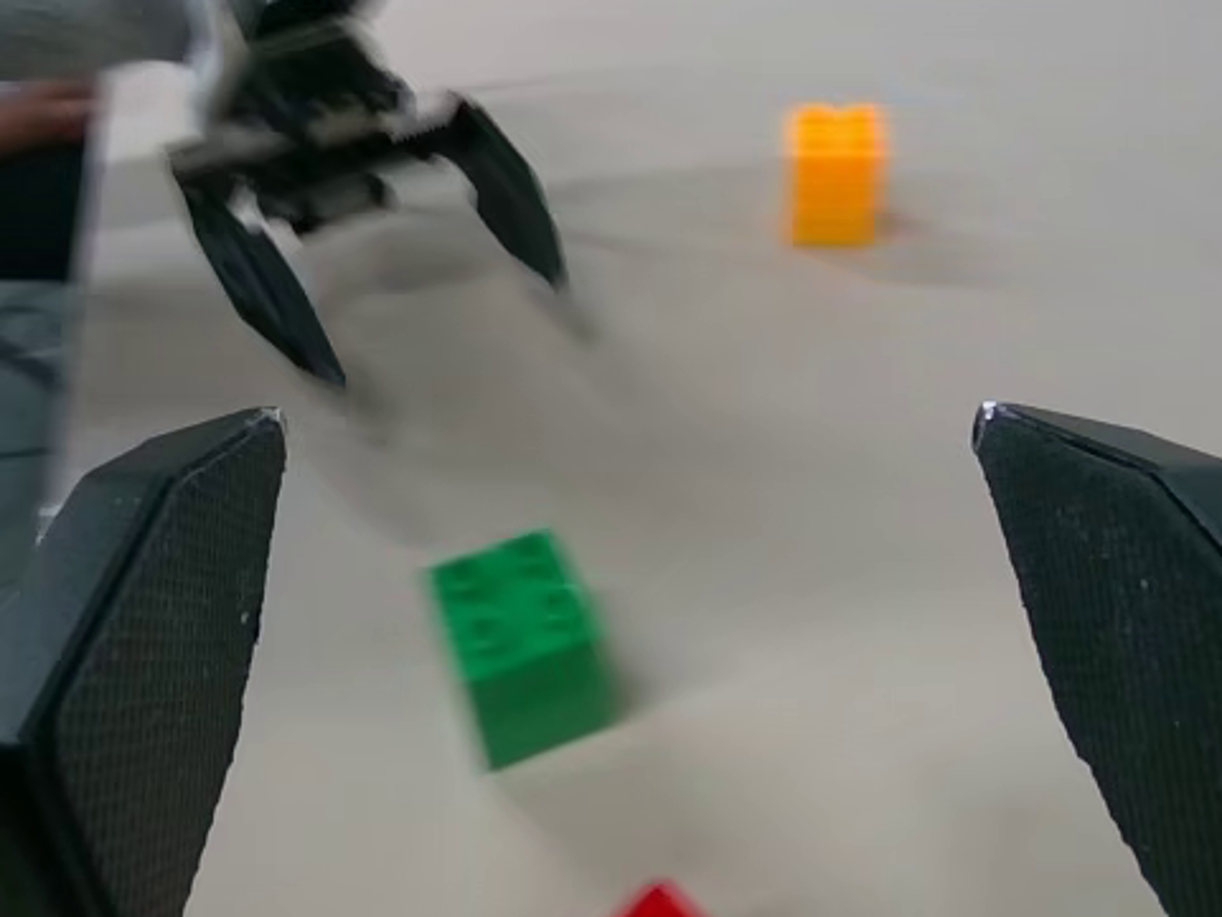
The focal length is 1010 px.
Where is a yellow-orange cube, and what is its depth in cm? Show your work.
Position in the image: (834, 143)
Edges: (835, 107), (835, 245)
Span in the image = 245 - 107 = 138 px
Real span ≈ 4.8 cm
Depth = focal length · real span / span in the image = 1010 · 4.8 / 138 = 35.1 cm
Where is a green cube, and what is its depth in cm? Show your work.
Position in the image: (517, 615)
Edges: (495, 547), (558, 743)
Span in the image = √((558 - 495)² + (743 - 547)²) = 206 px
Real span ≈ 4.4 cm
Depth = focal length · real span / span in the image = 1010 · 4.4 / 206 = 21.6 cm
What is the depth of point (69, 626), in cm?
6.1
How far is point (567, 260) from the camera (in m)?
0.362
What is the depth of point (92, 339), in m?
0.364
